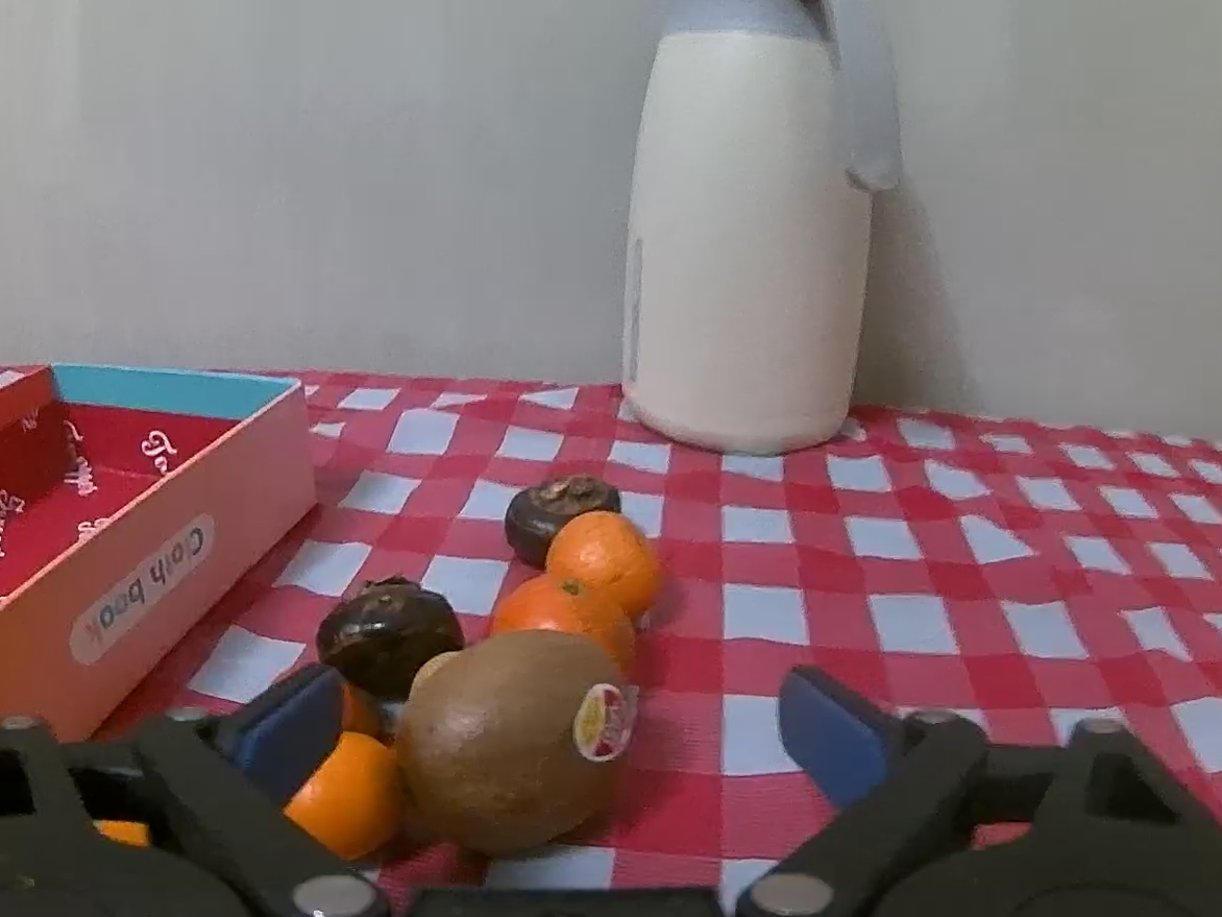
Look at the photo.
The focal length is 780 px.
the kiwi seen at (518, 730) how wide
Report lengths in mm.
About 53 millimeters.

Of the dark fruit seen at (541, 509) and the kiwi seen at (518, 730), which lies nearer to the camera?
That would be the kiwi.

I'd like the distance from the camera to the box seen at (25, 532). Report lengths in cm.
About 29.5 centimeters.

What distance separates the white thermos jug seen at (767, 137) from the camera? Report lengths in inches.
It's about 12.6 inches away.

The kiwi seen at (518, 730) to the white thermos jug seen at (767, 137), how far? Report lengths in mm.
Somewhere around 287 millimeters.

